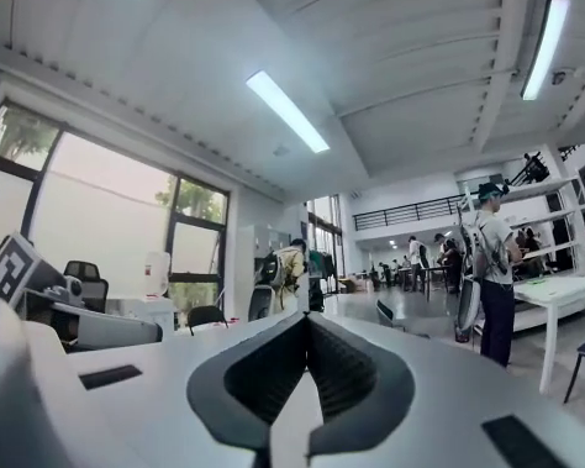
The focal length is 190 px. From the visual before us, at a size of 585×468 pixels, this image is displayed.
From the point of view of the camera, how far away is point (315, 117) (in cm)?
185.5

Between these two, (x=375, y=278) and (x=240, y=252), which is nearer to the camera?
(x=240, y=252)

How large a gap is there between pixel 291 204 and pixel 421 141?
8.738 ft

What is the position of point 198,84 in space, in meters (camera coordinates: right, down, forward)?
(-0.946, -1.422, 1.406)

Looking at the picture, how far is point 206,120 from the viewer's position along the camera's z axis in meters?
1.877

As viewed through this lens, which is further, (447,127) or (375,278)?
(375,278)

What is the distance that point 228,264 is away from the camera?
283.0 cm

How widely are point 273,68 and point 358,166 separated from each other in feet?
6.506

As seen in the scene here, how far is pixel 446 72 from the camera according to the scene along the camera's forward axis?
1.089 meters

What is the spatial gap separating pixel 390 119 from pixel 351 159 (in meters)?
0.901

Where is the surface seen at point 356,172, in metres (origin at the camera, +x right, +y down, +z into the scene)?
(1.075, -1.046, 2.948)

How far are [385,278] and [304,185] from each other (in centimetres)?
343.4

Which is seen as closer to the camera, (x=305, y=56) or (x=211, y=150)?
(x=305, y=56)

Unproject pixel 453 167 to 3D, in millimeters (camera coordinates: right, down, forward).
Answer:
(2568, -1043, 2262)

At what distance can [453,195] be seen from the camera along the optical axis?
3.500 metres

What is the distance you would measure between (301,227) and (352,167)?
202.7 centimetres

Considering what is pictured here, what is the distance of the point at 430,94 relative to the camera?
139.2 centimetres

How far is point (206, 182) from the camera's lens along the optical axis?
275.4 centimetres

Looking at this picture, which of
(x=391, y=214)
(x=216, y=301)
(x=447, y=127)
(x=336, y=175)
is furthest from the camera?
(x=391, y=214)

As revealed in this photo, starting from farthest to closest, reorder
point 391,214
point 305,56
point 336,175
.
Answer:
1. point 391,214
2. point 336,175
3. point 305,56

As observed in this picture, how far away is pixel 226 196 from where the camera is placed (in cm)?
309.9

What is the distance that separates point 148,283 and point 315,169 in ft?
8.909

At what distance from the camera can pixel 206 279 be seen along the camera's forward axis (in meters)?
2.673
